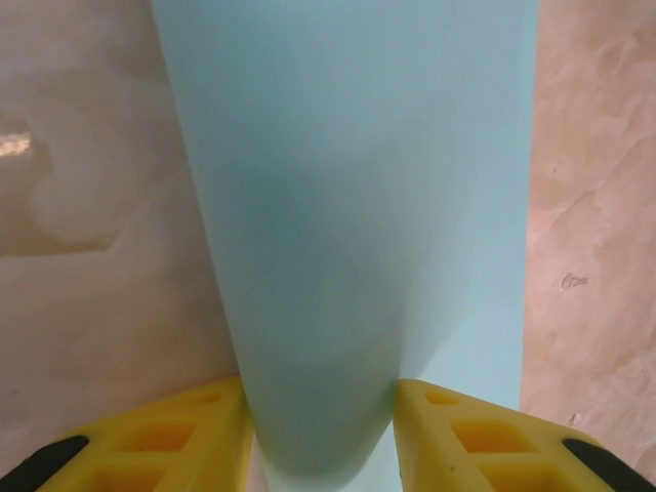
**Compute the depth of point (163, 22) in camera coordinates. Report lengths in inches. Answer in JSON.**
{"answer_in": 2.5}

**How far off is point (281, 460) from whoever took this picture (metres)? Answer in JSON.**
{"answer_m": 0.097}

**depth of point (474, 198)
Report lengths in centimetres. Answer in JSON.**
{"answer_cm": 10.1}

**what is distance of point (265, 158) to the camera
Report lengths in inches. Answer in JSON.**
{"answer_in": 2.9}

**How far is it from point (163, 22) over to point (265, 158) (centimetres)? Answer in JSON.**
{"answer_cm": 2.7}

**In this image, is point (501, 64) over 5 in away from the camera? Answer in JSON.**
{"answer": false}

